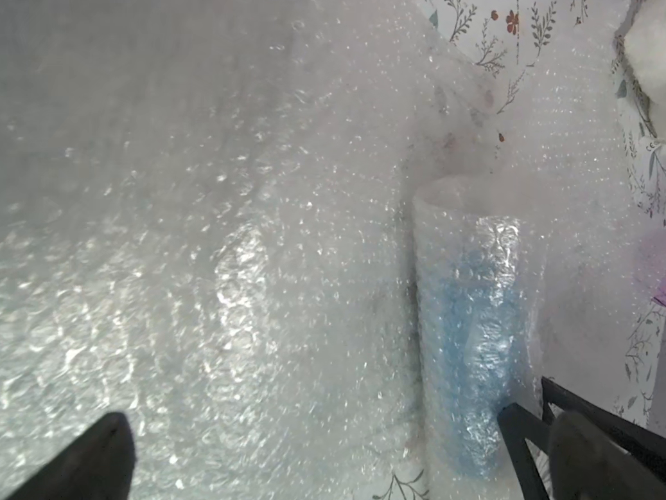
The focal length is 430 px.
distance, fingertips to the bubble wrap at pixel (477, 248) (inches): 5
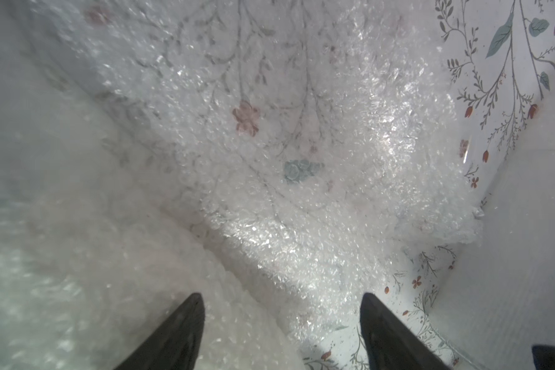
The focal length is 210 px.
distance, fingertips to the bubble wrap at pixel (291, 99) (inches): 4
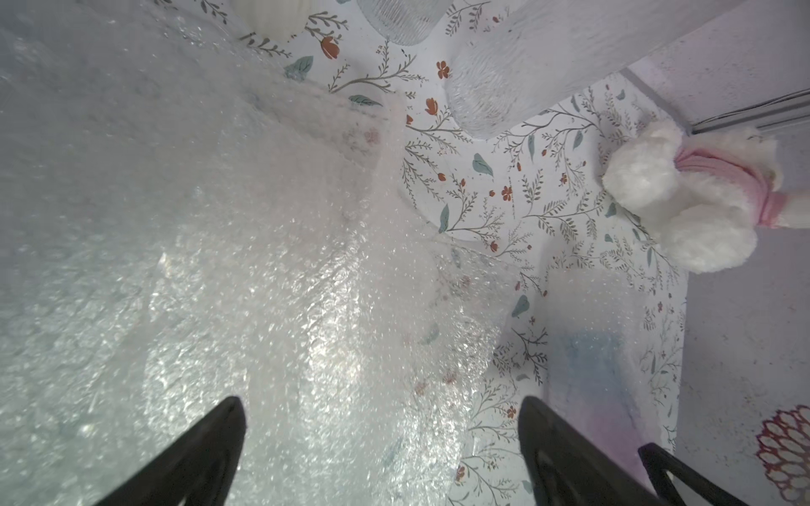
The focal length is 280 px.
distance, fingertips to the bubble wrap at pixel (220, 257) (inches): 6
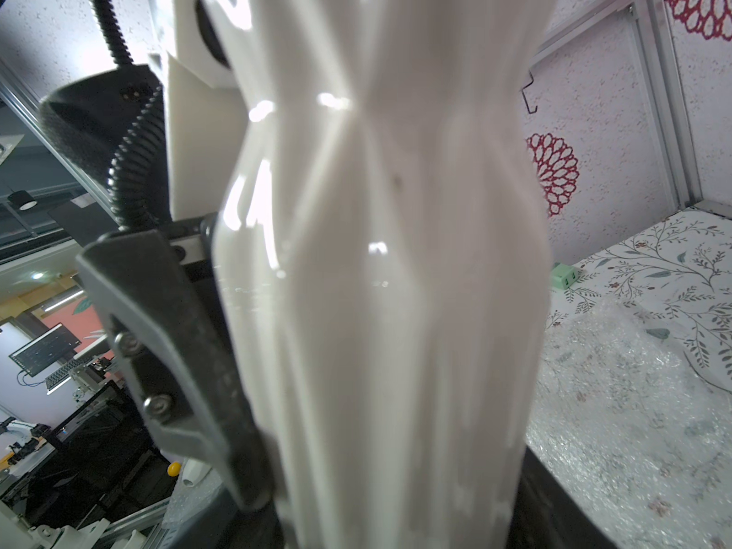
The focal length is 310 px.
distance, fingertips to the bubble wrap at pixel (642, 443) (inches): 15
